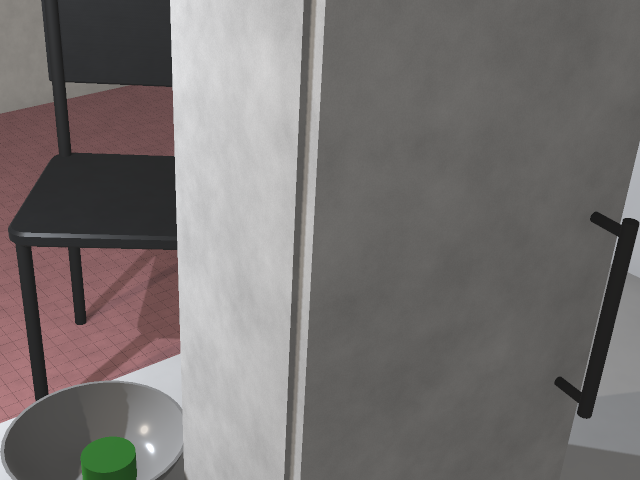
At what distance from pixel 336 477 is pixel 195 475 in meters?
0.208

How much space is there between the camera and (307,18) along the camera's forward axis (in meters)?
0.414

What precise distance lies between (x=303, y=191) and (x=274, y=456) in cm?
19.6

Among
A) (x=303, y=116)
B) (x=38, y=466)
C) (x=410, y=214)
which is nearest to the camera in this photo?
(x=303, y=116)

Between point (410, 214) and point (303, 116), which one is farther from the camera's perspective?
point (410, 214)

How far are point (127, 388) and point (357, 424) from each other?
0.370m

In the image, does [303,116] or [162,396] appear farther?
[162,396]

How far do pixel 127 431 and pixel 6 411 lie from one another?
1.180 meters

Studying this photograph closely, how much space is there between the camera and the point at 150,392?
32.86 inches

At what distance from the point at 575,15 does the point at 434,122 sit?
0.353ft

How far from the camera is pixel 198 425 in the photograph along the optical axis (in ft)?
2.247

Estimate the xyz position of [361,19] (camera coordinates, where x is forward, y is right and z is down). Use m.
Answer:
(0.412, 0.020, -0.107)

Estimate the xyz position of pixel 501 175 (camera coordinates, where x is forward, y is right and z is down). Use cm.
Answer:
(50.8, 10.9, -3.9)

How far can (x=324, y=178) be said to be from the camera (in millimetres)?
442

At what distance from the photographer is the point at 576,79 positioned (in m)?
0.505

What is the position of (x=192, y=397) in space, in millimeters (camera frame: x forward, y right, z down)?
(684, -101, 126)

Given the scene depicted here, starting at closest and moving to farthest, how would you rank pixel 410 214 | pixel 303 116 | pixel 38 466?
pixel 303 116 → pixel 410 214 → pixel 38 466

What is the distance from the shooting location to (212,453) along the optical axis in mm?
667

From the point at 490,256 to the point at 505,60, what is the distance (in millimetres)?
128

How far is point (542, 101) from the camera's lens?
49.9cm

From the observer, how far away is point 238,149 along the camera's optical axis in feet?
1.674

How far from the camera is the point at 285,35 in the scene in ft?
1.415
